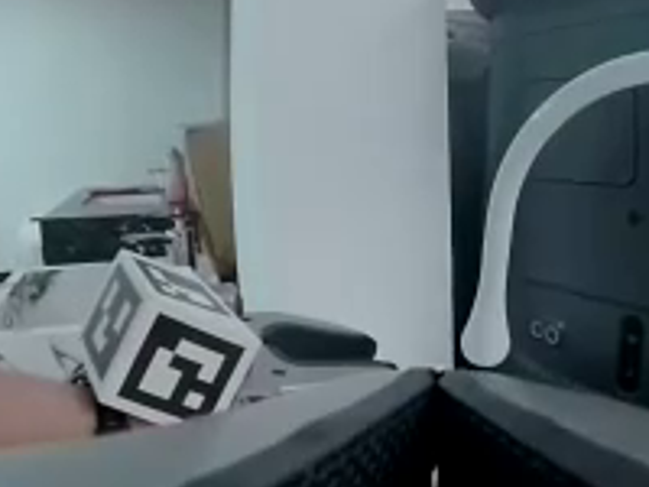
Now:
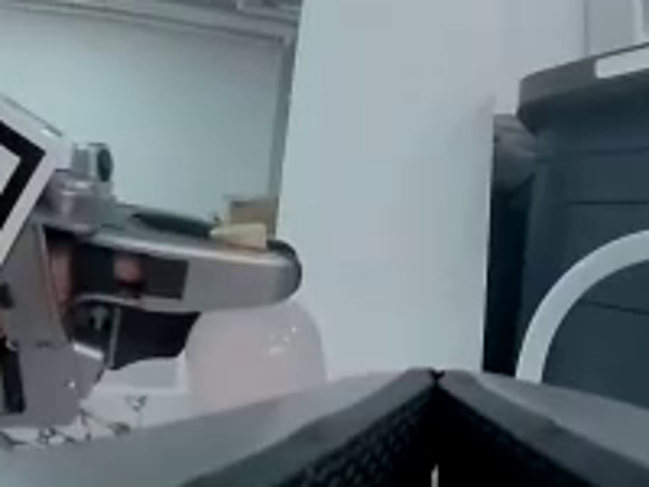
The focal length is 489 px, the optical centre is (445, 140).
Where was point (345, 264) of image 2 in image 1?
[302, 162]
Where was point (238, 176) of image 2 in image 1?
[188, 103]
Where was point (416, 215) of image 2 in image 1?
[372, 106]
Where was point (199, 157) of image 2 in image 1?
[144, 92]
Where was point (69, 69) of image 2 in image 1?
[5, 20]
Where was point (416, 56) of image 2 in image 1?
out of view
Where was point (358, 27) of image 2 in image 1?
out of view
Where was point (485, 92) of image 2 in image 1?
out of view
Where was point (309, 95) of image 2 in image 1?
out of view
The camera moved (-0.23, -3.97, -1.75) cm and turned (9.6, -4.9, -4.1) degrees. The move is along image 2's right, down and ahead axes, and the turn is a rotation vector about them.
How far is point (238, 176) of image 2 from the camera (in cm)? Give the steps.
In image 1: (188, 103)
Lens distortion: too large to triangulate
Estimated depth ≈ 376.5 cm
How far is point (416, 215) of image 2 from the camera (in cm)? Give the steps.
In image 1: (372, 106)
Lens distortion: small
Without the rotation = (372, 106) rotated by (-9.6, 4.9, 4.1) degrees = (414, 184)
Shift in y = 184 - 215 = -31 px
Pixels from centre = 184 - 140 = 44 px
Depth = (focal length × move down - pixels from centre × move ahead) / shift = (489 × (-3.97) - 44 × (-1.75)) / (-31) = (-1941.33 - (-77)) / (-31) = -1864.33 / (-31) = 60.1 cm
